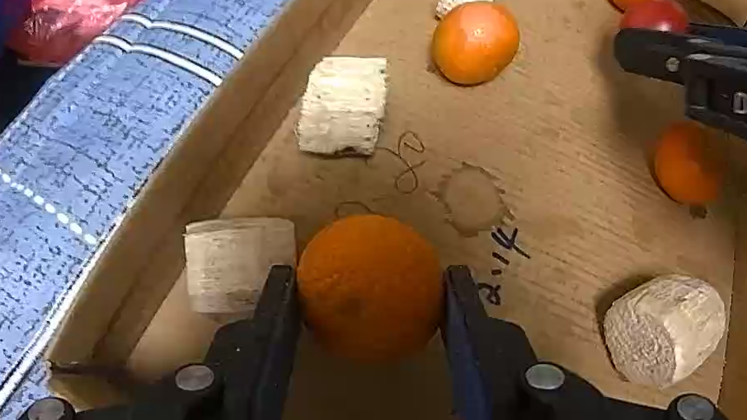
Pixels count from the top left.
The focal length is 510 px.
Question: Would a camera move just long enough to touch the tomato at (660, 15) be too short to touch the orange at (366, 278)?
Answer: no

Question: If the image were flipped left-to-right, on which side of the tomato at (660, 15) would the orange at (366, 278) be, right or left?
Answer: right

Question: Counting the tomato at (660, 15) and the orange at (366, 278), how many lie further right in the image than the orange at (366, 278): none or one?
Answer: one

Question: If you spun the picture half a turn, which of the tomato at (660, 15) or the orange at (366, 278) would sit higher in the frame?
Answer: the orange

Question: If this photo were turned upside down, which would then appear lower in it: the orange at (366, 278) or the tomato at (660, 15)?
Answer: the tomato

